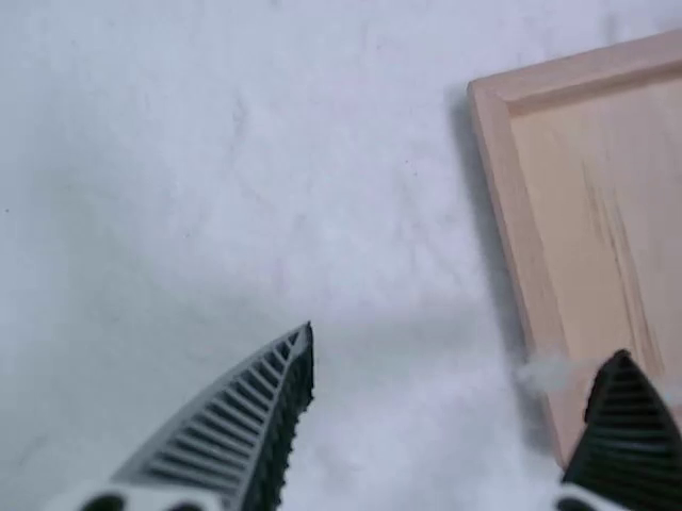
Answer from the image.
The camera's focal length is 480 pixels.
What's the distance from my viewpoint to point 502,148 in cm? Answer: 14.2 cm, roughly.
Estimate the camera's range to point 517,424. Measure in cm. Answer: I'd estimate 14.2 cm.
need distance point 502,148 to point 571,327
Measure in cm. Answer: Looks like 5.6 cm.
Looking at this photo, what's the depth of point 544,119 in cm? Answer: It's about 14.6 cm away.
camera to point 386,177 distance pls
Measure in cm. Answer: Roughly 15.2 cm from the viewpoint.
